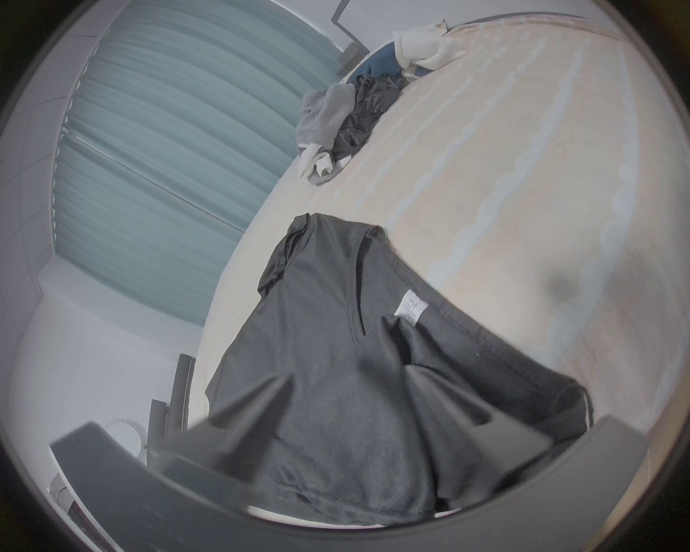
- What is the depth value of pixel (x=251, y=216)?
- 155.9 centimetres
- Could you estimate how far pixel (x=248, y=168) is from the camera?
- 129.0 centimetres
- Tell me the distance from the camera to pixel (x=313, y=230).
- 27.6 centimetres
- Can you tell how much farther the camera is from pixel (x=213, y=174) than from pixel (x=307, y=111)?
- 90.2 centimetres
- Measure the straight-line distance from pixel (x=313, y=230) to pixel (x=453, y=383).
- 25.6 centimetres
- Which is closest to the camera between pixel (x=453, y=383) and pixel (x=383, y=158)?
- pixel (x=453, y=383)
- Distance, pixel (x=307, y=111) to pixel (x=248, y=168)?
- 131.6 centimetres
